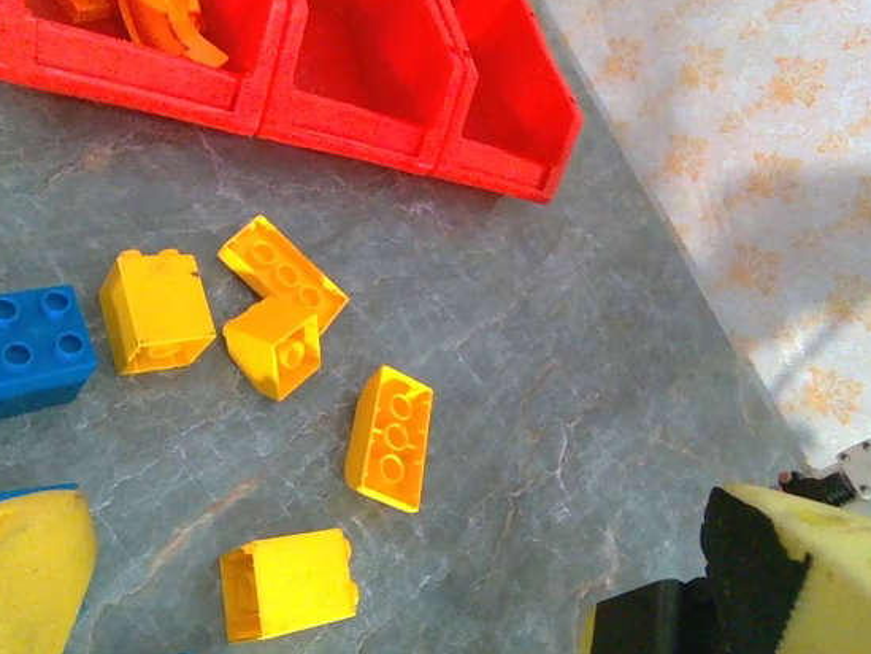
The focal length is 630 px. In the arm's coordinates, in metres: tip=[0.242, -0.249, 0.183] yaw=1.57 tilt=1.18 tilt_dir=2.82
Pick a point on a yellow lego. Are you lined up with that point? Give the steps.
Yellow lego: pixel (286, 584)
Where the gripper would land, going straight down: (90, 634)
Error right in the picture: about 0.055 m
Error up in the picture: about 0.017 m
Picture right, in the arm's axes = (cos(yaw), sin(yaw)) = (cos(1.57), sin(1.57)) = (0.001, 1.000)
Picture up, in the arm's axes = (-sin(yaw), cos(yaw)) = (-1.000, 0.001)
Move = error right * picture right + error up * picture up = 0.055 * (0.001, 1.000) + 0.017 * (-1.000, 0.001) = (-0.017, 0.055) m
Target = tip + move = (0.242, -0.249) + (-0.017, 0.055) = (0.225, -0.194) m
Distance to move = sqrt((-0.017)^2 + 0.055^2) = 0.058 m
Lined up (within 0.02 m)? 0.058 >= 0.02, so no
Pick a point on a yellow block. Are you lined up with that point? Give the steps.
Yellow block: pixel (384, 469)
Where the gripper would land, going straight down: (90, 634)
Error right in the picture: about 0.107 m
Error up in the picture: about 0.074 m
Picture right, in the arm's axes = (cos(yaw), sin(yaw)) = (cos(1.57), sin(1.57)) = (0.001, 1.000)
Picture up, in the arm's axes = (-sin(yaw), cos(yaw)) = (-1.000, 0.001)
Move = error right * picture right + error up * picture up = 0.107 * (0.001, 1.000) + 0.074 * (-1.000, 0.001) = (-0.074, 0.107) m
Target = tip + move = (0.242, -0.249) + (-0.074, 0.107) = (0.168, -0.142) m
Distance to move = sqrt((-0.074)^2 + 0.107^2) = 0.130 m
Lined up (within 0.02 m)? 0.130 >= 0.02, so no
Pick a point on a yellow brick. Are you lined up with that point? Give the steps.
Yellow brick: pixel (257, 254)
Where the gripper would land, going straight down: (90, 634)
Error right in the picture: about 0.034 m
Error up in the picture: about 0.170 m
Picture right, in the arm's axes = (cos(yaw), sin(yaw)) = (cos(1.57), sin(1.57)) = (0.001, 1.000)
Picture up, in the arm's axes = (-sin(yaw), cos(yaw)) = (-1.000, 0.001)
Move = error right * picture right + error up * picture up = 0.034 * (0.001, 1.000) + 0.170 * (-1.000, 0.001) = (-0.170, 0.034) m
Target = tip + move = (0.242, -0.249) + (-0.170, 0.034) = (0.072, -0.215) m
Distance to move = sqrt((-0.170)^2 + 0.034^2) = 0.173 m
Lined up (within 0.02 m)? 0.173 >= 0.02, so no
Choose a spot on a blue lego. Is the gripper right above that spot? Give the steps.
Blue lego: pixel (29, 354)
Where the gripper would land, going straight down: (90, 634)
Error right in the picture: about -0.049 m
Error up in the picture: about 0.072 m
Picture right, in the arm's axes = (cos(yaw), sin(yaw)) = (cos(1.57), sin(1.57)) = (0.001, 1.000)
Picture up, in the arm's axes = (-sin(yaw), cos(yaw)) = (-1.000, 0.001)
Move = error right * picture right + error up * picture up = -0.049 * (0.001, 1.000) + 0.072 * (-1.000, 0.001) = (-0.072, -0.049) m
Target = tip + move = (0.242, -0.249) + (-0.072, -0.049) = (0.170, -0.298) m
Distance to move = sqrt((-0.072)^2 + (-0.049)^2) = 0.087 m
Lined up (within 0.02 m)? 0.087 >= 0.02, so no
